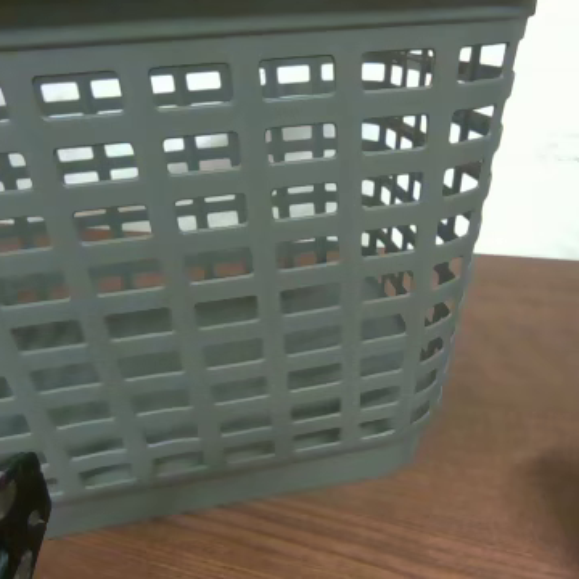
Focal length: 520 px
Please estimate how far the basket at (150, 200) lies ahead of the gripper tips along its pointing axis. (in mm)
111
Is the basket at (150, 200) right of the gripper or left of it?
left
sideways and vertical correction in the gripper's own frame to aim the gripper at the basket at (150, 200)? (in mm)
62 left, 22 up
